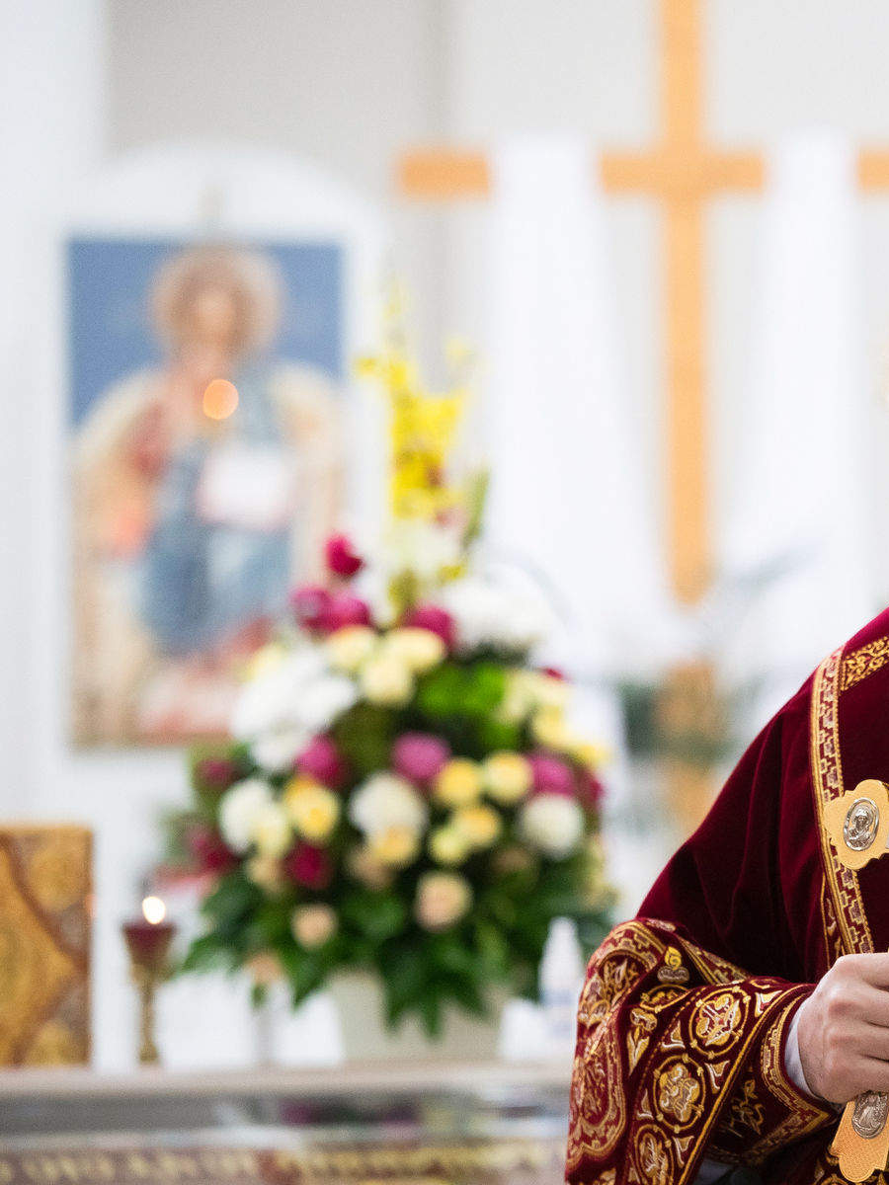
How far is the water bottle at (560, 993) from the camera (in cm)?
950.0
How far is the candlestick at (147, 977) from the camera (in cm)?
728.5
